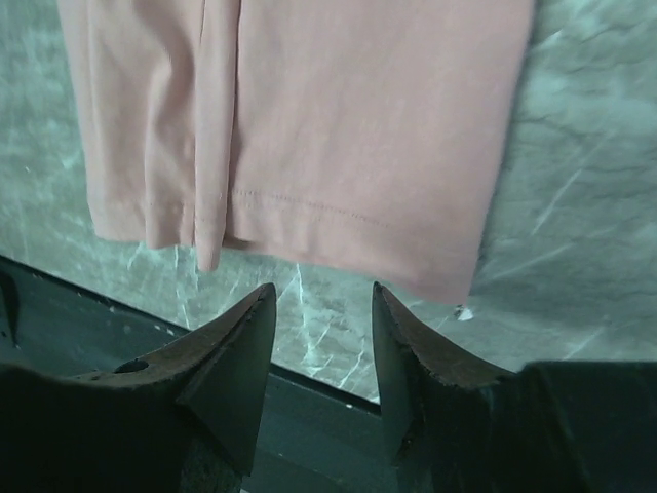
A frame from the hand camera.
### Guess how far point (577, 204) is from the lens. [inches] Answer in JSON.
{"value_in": 6.3}

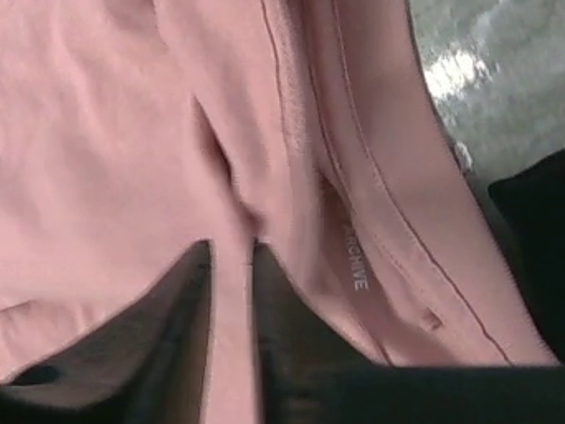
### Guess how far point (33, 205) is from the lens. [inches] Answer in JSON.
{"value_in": 9.1}

